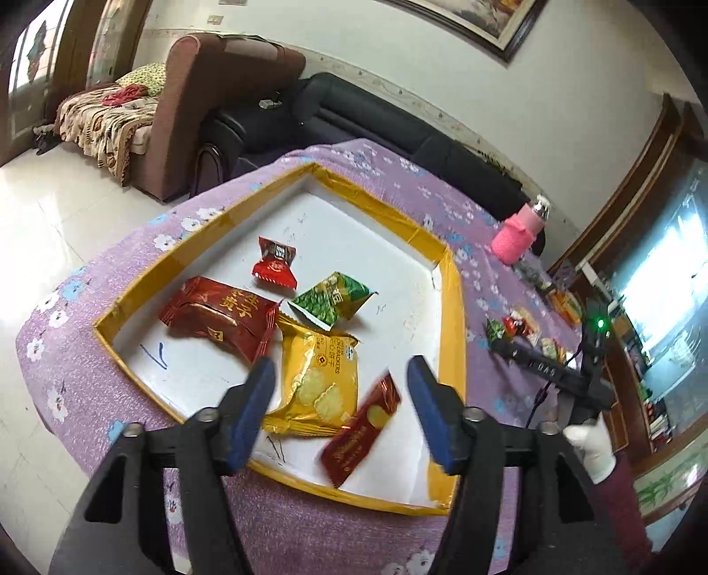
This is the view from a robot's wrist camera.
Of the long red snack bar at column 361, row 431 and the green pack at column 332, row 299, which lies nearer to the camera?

the long red snack bar

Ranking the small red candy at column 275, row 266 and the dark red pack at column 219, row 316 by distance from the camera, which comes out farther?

the small red candy

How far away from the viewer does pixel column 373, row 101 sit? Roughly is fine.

131 centimeters

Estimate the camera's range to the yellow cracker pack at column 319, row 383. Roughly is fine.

15 centimeters

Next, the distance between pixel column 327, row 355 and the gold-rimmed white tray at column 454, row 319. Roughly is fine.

16 centimeters

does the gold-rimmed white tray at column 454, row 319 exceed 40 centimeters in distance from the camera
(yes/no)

no

